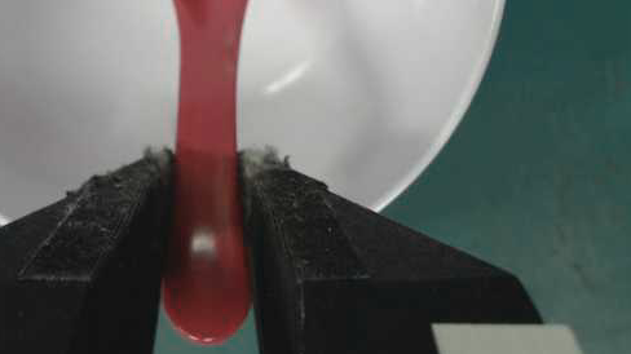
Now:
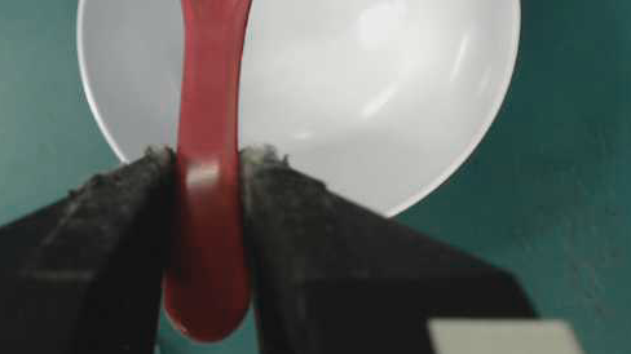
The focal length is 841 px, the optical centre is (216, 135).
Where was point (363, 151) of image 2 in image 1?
[296, 117]
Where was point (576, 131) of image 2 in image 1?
[576, 62]
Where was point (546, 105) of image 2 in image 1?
[539, 28]
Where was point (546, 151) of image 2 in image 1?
[536, 90]
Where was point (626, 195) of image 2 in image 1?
out of view
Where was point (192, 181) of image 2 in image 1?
moved
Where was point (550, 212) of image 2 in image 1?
[536, 168]
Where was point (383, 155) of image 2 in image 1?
[322, 130]
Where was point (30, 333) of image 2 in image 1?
on the gripper
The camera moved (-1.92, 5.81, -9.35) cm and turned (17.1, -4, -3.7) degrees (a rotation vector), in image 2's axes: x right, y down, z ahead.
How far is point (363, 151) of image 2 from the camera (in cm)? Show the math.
Match in image 1: (296, 117)
Lens distortion: small
Without the rotation = (296, 117) rotated by (-17.1, 4, 3.7) degrees = (353, 383)
Parallax in y = 383 - 151 = 232 px
Pixels from centre = 383 - 135 = 248 px
Depth = (focal length * move down - pixels from centre * move ahead) / parallax = (841 * 5.81 - 248 * (-9.35)) / 232 = (4886.21 - (-2318.8)) / 232 = 7205.01 / 232 = 31.1 cm
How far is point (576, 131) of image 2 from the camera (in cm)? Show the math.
Match in image 1: (576, 62)
Lens distortion: small
Without the rotation = (576, 62) rotated by (-17.1, 4, 3.7) degrees = (653, 345)
Parallax in y = 345 - 131 = 214 px
Pixels from centre = 345 - 135 = 210 px
Depth = (focal length * move down - pixels from centre * move ahead) / parallax = (841 * 5.81 - 210 * (-9.35)) / 214 = (4886.21 - (-1963.5)) / 214 = 6849.71 / 214 = 32.0 cm
